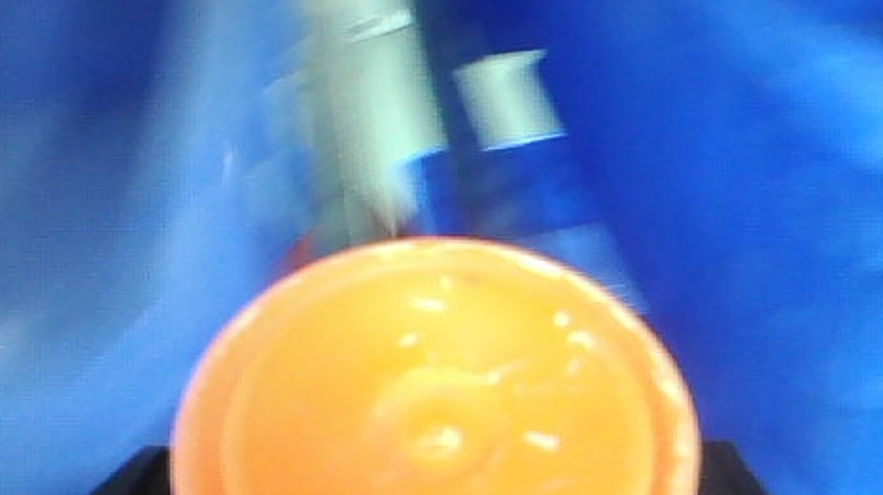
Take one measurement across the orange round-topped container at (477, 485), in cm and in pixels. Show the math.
Physical size ≈ 4.8 cm
Edge pixels: (173, 485), (698, 485)
Size in pixels = 698 − 173 = 525 px
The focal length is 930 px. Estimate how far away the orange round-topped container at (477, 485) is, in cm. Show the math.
Depth = focal length × physical size ÷ size in pixels = 930 × 4.8 ÷ 525 = 8.5 cm
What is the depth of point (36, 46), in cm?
54.3
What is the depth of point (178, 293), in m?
0.17
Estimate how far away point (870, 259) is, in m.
0.23
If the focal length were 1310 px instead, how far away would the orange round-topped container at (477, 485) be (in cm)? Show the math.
Depth = focal length × physical size ÷ size in pixels = 1310 × 4.8 ÷ 525 = 12.0 cm
